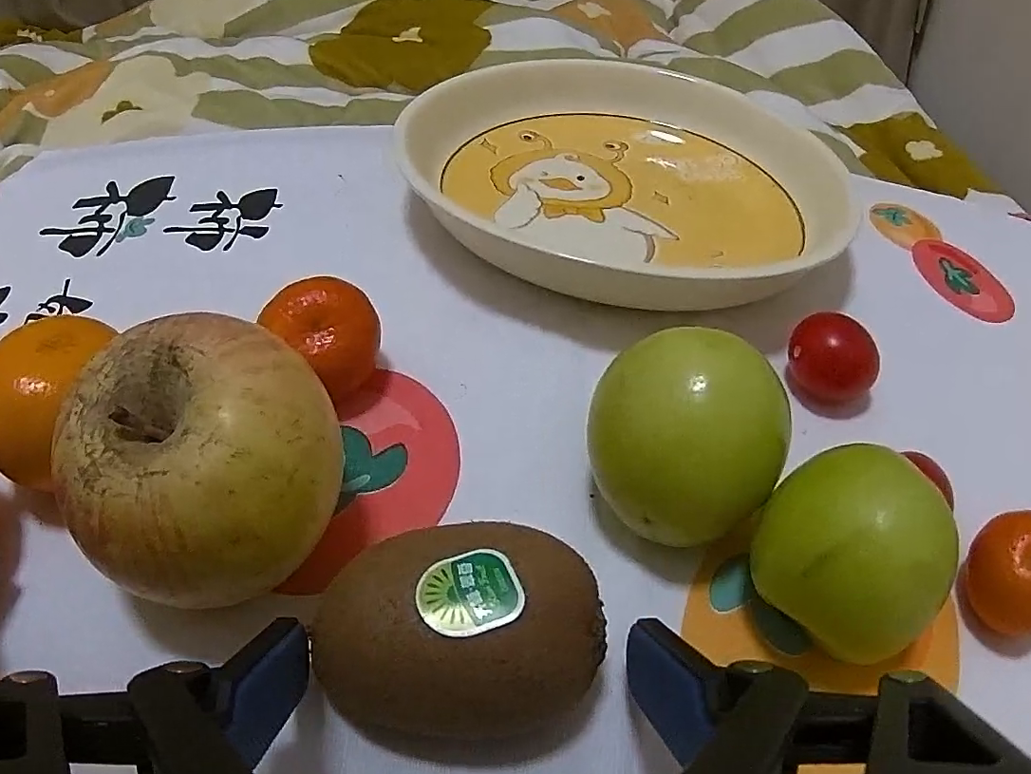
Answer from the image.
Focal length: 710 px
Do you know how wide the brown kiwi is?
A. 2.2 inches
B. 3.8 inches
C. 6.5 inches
A

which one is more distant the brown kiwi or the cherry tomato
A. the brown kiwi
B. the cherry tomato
B

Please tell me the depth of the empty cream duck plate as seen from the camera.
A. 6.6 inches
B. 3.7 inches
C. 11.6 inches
C

